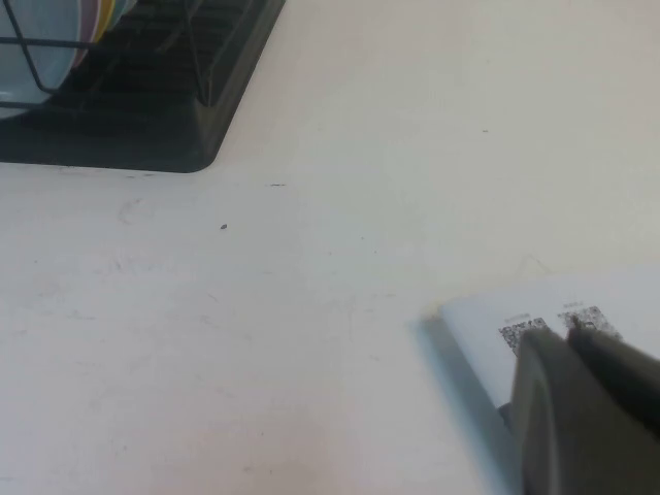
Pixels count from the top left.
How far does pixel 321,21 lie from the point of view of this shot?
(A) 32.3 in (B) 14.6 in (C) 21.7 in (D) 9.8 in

C

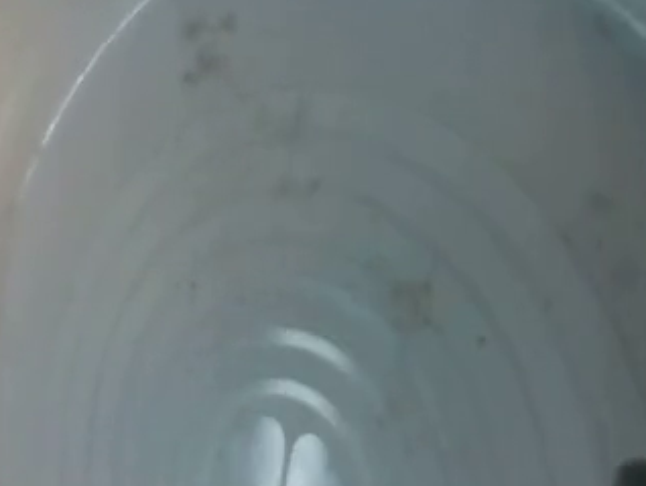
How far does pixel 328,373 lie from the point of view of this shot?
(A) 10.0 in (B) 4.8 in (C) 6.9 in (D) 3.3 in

C

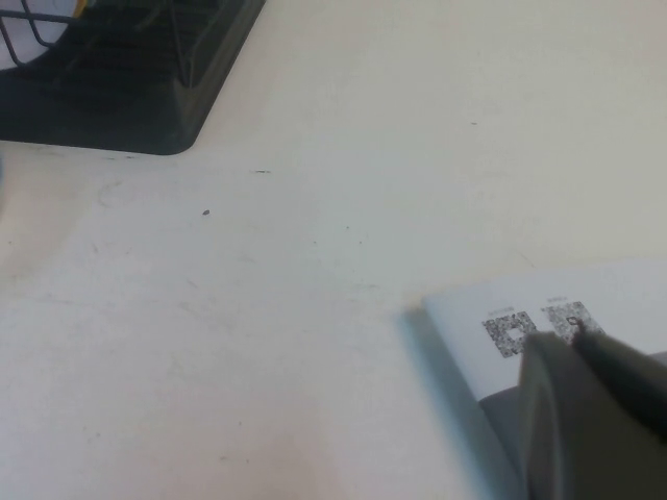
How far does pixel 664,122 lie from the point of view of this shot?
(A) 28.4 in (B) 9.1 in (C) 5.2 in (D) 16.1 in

D

